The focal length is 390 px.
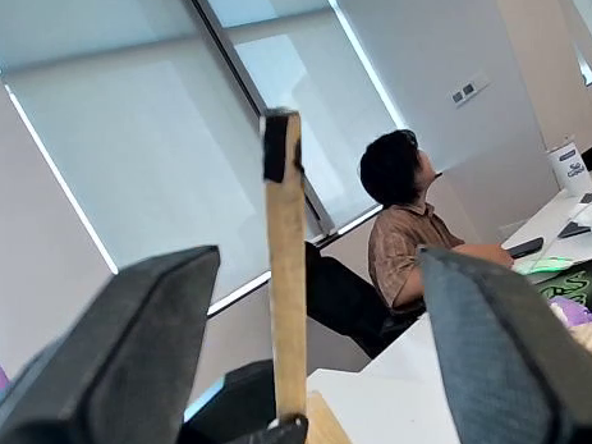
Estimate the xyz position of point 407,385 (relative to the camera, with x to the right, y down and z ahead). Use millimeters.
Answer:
(199, 293, 675)

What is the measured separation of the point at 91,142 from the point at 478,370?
2.106 m

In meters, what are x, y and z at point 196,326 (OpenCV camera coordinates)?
(-0.022, 0.024, 0.087)

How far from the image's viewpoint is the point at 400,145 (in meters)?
1.288

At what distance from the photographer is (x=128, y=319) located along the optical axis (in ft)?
0.209

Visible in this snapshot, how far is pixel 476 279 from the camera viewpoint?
70mm

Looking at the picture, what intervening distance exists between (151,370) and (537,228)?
1311 mm

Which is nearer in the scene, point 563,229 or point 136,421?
point 136,421

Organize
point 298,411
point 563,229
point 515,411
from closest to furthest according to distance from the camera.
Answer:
point 515,411
point 298,411
point 563,229

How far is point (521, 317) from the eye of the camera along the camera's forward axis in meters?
0.061

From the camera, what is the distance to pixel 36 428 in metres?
0.049

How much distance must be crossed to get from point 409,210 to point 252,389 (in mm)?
1186

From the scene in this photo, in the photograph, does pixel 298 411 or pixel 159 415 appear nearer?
pixel 159 415

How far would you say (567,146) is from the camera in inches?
48.08

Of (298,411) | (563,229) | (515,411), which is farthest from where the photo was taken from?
(563,229)

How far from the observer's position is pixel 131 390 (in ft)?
0.202

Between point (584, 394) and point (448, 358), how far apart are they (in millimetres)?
32

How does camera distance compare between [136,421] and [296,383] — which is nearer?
[136,421]

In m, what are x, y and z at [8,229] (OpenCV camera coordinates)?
(-1.118, 0.032, 1.545)

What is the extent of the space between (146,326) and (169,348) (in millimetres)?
10

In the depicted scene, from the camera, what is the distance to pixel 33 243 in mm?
1567

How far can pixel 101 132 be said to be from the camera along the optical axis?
6.284ft

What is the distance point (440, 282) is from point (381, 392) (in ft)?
2.298
